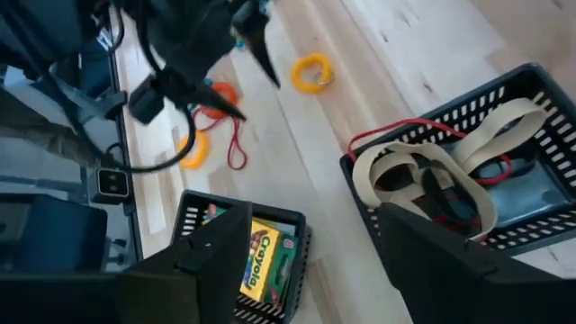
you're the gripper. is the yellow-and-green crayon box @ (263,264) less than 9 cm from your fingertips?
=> No.
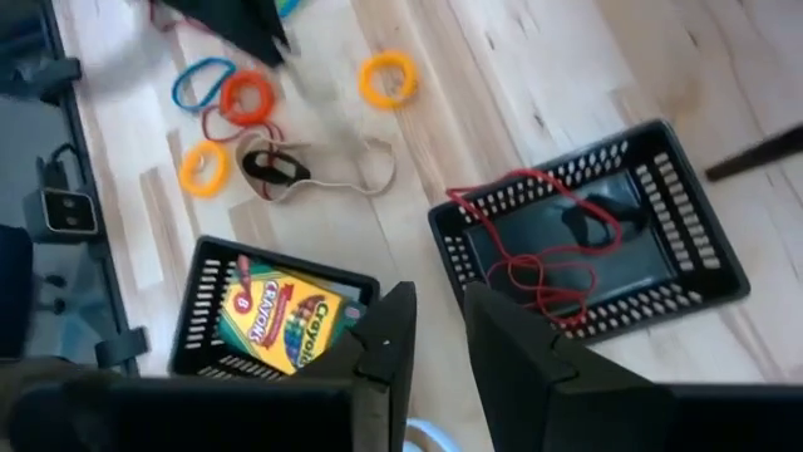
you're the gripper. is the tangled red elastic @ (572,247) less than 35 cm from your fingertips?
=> Yes.
